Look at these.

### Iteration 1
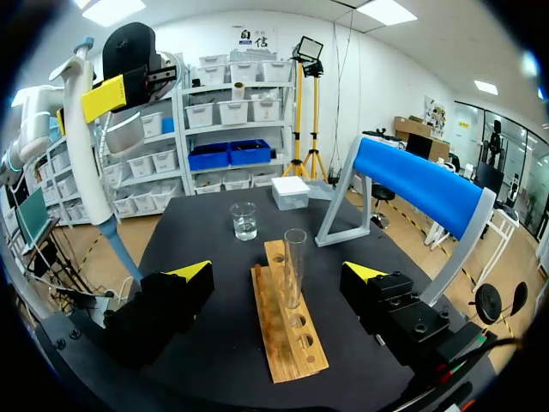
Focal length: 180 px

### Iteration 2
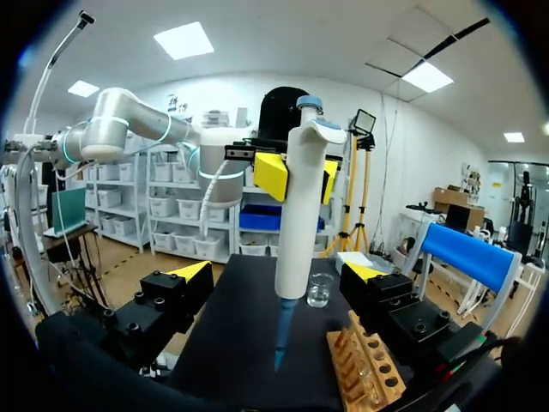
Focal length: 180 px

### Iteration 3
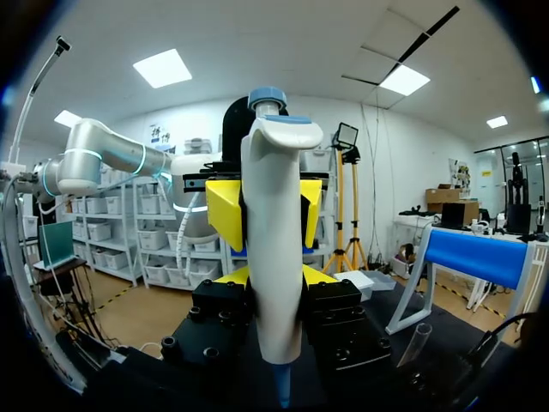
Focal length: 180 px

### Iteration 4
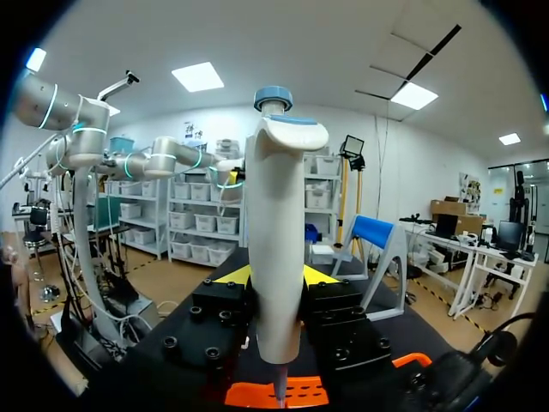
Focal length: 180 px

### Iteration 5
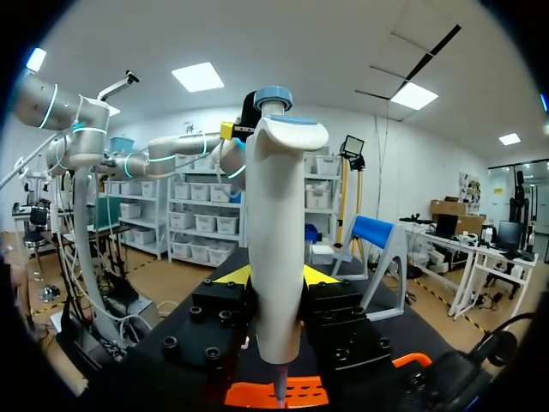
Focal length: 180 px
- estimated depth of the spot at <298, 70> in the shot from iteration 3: 1.8 m
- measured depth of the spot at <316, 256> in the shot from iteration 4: 0.8 m
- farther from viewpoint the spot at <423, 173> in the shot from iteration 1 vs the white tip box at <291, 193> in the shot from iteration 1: the white tip box at <291, 193> in the shot from iteration 1
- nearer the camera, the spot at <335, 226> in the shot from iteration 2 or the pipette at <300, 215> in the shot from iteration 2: the pipette at <300, 215> in the shot from iteration 2
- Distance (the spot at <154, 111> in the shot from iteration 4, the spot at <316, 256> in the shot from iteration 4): 3.8 m
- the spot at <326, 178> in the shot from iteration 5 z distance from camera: 2.2 m
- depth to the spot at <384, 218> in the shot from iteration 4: 2.6 m
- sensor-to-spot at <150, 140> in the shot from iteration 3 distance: 2.2 m
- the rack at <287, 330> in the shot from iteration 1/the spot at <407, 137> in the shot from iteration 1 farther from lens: the spot at <407, 137> in the shot from iteration 1
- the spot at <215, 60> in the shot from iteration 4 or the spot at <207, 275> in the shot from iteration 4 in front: the spot at <215, 60> in the shot from iteration 4
